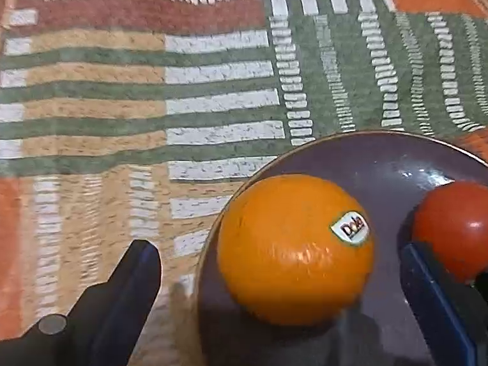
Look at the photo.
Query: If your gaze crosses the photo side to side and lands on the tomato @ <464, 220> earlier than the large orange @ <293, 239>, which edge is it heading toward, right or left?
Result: Left.
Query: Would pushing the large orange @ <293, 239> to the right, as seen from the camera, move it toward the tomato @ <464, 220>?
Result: Yes.
